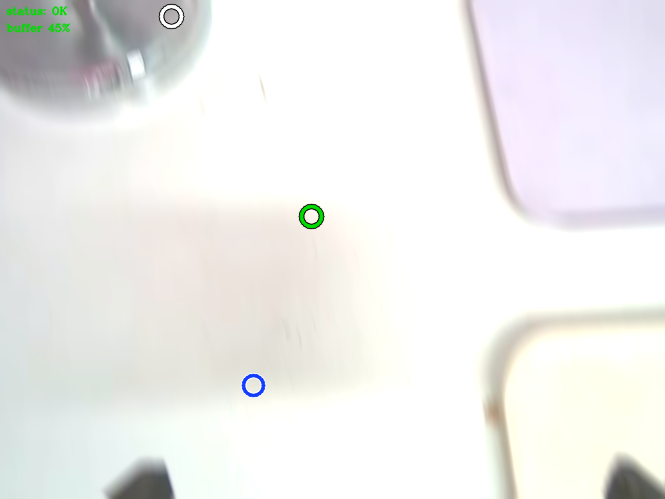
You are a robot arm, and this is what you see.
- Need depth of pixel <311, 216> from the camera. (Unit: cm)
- Roughly 27.9 cm from the viewpoint.
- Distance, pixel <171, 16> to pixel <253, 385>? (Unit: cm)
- approx 25.1 cm
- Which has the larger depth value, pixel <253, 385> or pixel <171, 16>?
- The more distant is pixel <171, 16>.
